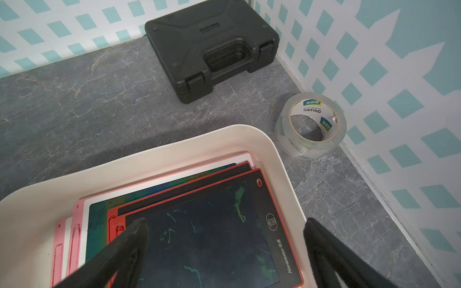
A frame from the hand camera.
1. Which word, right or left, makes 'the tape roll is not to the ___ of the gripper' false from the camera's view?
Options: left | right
right
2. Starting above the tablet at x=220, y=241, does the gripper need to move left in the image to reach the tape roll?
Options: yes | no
no
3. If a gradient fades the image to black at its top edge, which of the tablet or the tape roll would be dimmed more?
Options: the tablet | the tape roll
the tape roll
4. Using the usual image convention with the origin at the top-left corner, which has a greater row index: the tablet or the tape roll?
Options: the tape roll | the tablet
the tablet
